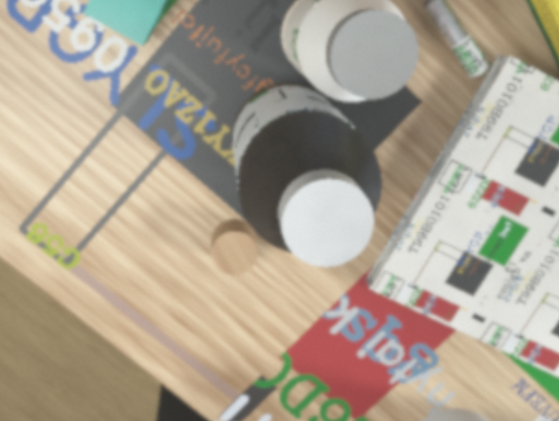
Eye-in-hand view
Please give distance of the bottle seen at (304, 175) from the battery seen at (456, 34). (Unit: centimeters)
15.9
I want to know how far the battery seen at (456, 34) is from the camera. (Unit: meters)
0.370
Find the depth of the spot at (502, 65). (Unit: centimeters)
38.0
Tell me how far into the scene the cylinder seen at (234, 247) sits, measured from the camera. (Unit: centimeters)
38.0
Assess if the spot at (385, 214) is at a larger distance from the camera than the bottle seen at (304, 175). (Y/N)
Y.
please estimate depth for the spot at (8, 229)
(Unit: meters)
0.388
